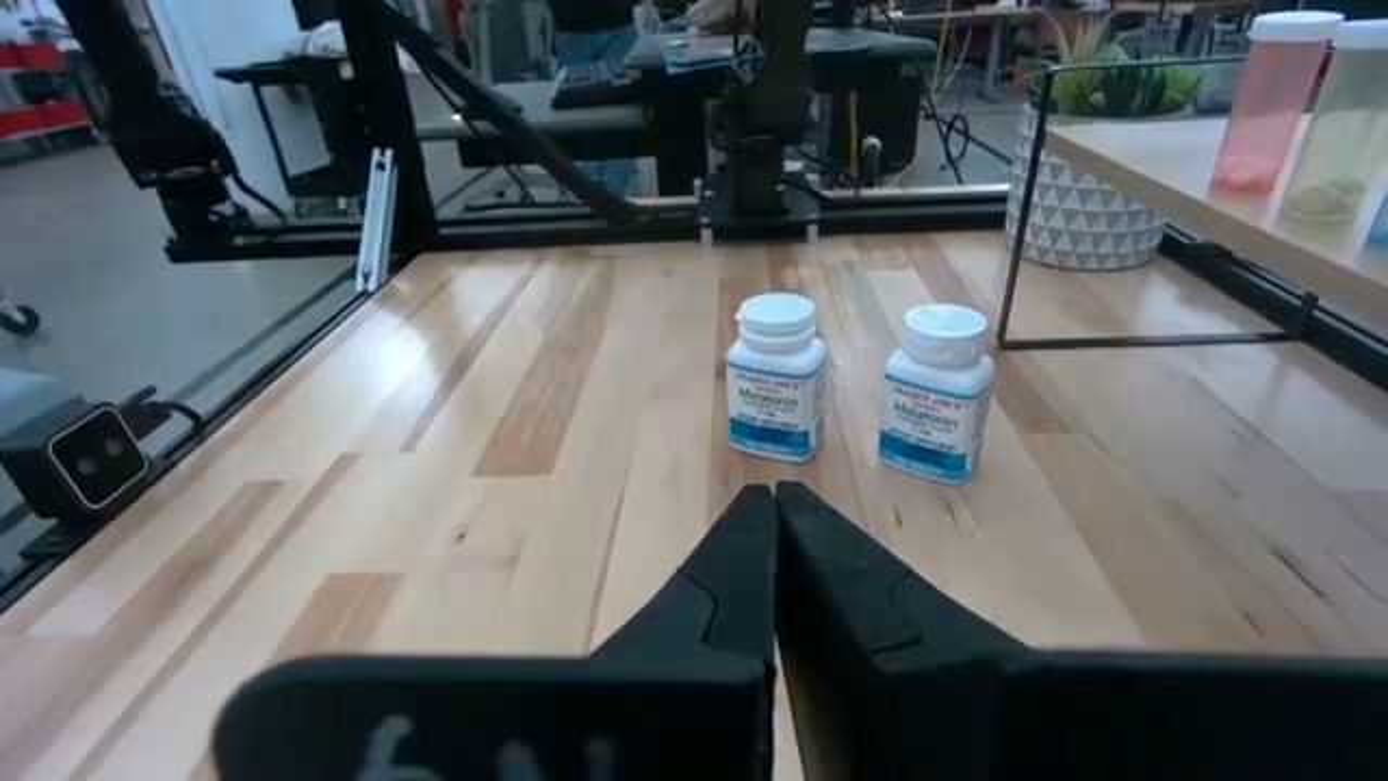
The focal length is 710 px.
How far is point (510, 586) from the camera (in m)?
0.316
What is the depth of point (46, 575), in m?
0.335
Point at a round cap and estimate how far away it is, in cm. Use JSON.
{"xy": [942, 326], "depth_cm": 33.7}
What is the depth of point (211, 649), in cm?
29.1
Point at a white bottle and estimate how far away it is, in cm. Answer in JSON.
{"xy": [937, 389], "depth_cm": 34.0}
